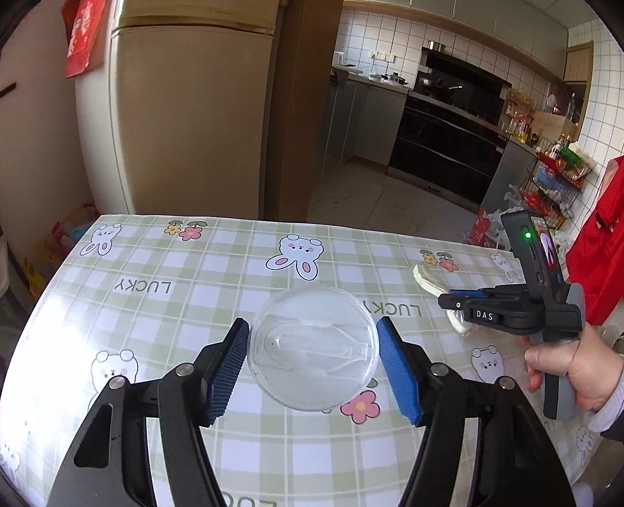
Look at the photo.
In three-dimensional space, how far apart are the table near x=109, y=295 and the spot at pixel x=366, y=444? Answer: approximately 14.5in
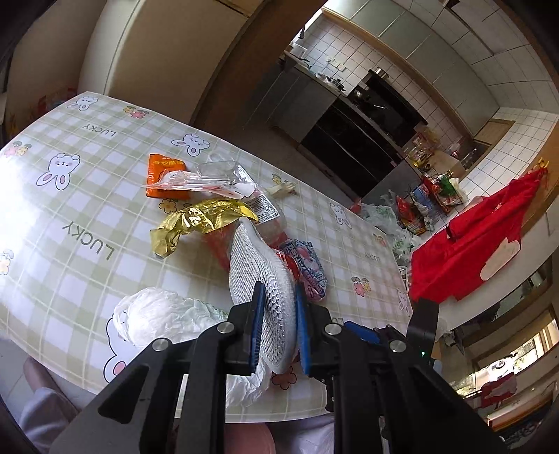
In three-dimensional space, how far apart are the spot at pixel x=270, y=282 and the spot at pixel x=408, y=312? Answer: approximately 26.1in
